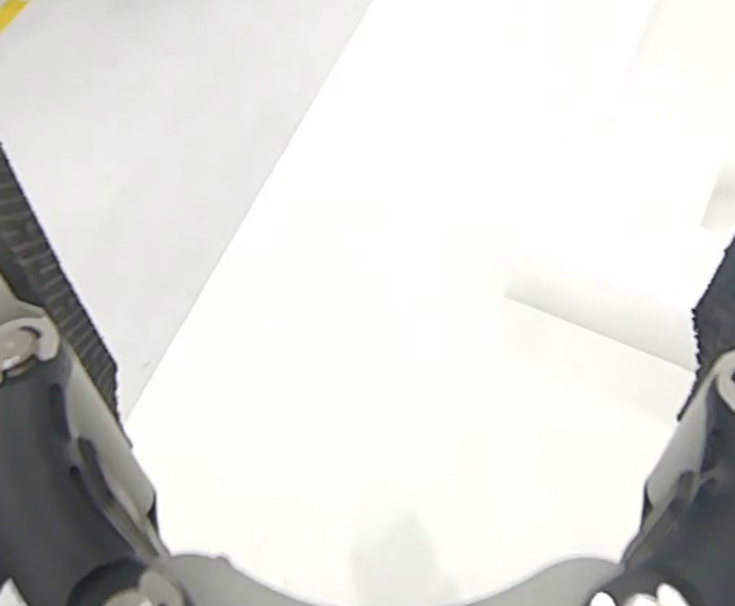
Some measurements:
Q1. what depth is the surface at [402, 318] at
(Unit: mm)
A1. 324 millimetres.

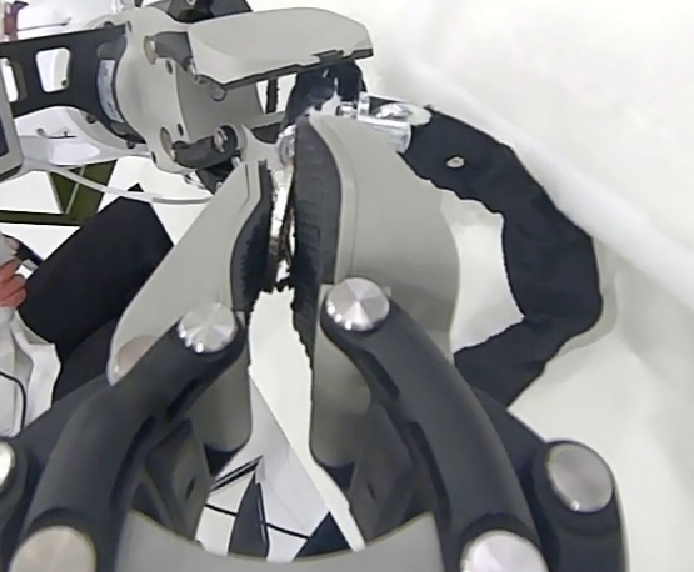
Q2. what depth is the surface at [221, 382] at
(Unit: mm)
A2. 90 millimetres.

